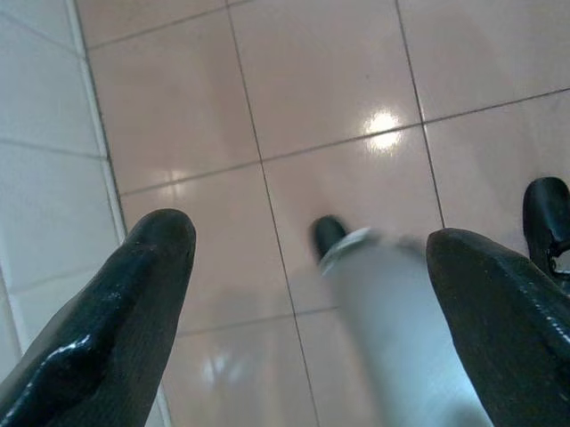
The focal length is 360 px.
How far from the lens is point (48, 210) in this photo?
1.670 ft

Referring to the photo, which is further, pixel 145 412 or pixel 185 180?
pixel 185 180

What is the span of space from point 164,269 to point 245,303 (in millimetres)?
613

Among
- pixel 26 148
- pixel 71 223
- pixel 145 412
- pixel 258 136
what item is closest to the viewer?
pixel 145 412

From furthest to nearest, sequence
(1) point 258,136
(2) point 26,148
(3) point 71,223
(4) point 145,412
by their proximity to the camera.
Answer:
(1) point 258,136 → (3) point 71,223 → (2) point 26,148 → (4) point 145,412

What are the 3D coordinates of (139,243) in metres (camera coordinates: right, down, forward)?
(-0.032, 0.007, 0.077)

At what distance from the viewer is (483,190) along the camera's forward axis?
0.60 meters

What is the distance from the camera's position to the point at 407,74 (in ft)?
2.01

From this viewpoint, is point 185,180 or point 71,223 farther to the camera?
point 185,180

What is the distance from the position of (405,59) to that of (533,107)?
220 mm

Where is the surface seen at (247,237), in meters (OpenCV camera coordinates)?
(-0.073, 0.047, 0.658)

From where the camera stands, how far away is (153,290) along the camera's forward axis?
0.07 meters

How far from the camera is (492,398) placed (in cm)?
7.4

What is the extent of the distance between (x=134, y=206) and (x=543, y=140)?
0.72 m

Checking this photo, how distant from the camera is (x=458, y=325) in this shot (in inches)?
3.42

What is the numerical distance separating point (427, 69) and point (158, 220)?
0.63m

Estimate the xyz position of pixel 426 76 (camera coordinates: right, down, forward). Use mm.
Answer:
(233, -229, 610)

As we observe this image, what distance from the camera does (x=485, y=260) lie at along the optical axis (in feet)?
0.25

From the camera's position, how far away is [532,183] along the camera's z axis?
1.905 feet

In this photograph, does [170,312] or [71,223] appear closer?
[170,312]

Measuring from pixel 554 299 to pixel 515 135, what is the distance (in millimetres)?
638

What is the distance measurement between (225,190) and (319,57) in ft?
0.94

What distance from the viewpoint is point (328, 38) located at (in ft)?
2.05
